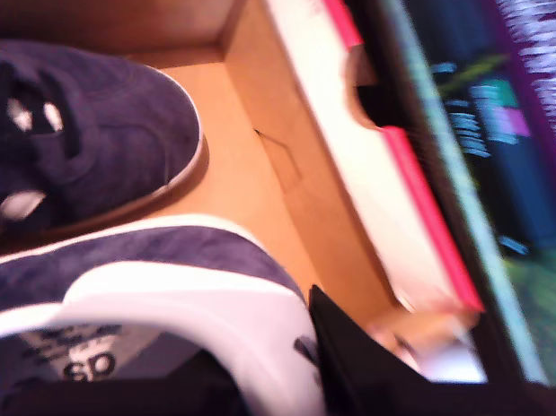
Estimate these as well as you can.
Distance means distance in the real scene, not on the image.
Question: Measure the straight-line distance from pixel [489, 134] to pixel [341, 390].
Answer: ~0.132 m

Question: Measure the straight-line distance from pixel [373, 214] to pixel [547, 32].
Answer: ~0.101 m

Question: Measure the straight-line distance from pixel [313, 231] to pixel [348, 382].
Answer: ~0.182 m

